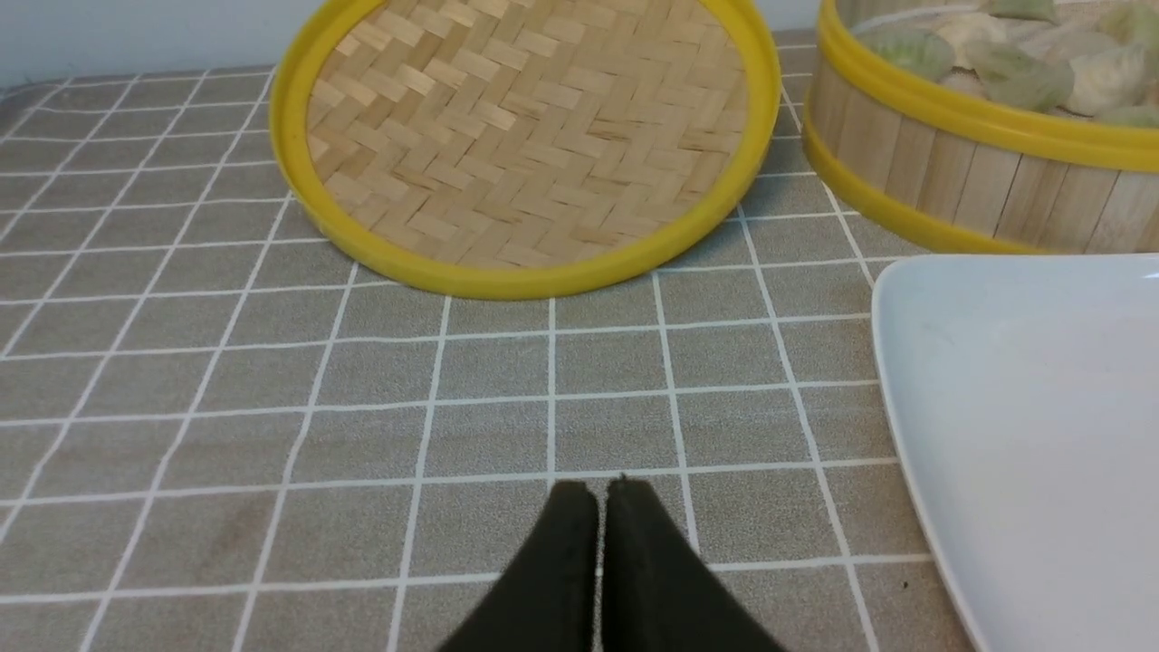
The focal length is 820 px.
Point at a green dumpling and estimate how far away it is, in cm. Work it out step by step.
Position in the image: (907, 46)
Endpoints: (874, 31), (951, 65)
Apparent span = √((951 − 874)² + (65 − 31)²) = 84 px
Actual span ≈ 4.4 cm
Depth = focal length × actual span / apparent span = 820 × 4.4 / 84 = 43.0 cm
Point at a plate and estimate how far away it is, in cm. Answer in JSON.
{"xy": [1016, 336], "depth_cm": 32.5}
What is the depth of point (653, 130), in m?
0.43
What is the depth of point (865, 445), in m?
0.30
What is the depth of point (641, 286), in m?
0.37
